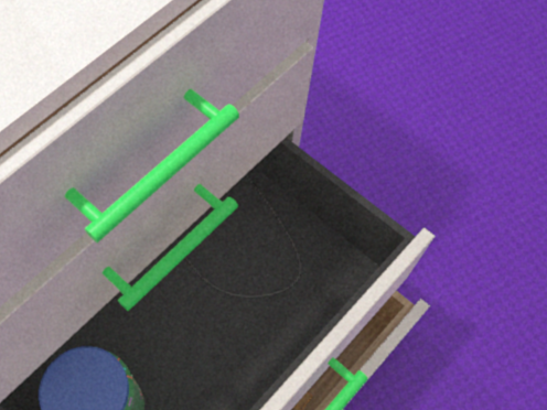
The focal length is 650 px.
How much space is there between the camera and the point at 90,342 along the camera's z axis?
2.087 feet

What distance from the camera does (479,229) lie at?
0.877 meters

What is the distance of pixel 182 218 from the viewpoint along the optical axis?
1.780 feet

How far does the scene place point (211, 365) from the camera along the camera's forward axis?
0.633 metres

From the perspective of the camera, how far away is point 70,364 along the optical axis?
20.69 inches

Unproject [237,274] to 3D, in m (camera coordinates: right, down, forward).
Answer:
(-0.038, 0.073, 0.678)

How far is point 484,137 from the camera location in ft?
3.103

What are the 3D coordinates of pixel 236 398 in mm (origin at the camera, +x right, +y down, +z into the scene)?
(-36, 185, 620)

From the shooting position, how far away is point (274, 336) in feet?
2.134

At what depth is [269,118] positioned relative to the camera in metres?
0.553

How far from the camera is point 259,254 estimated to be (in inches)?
27.20

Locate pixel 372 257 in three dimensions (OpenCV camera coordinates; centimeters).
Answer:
(10.3, 5.5, 69.0)
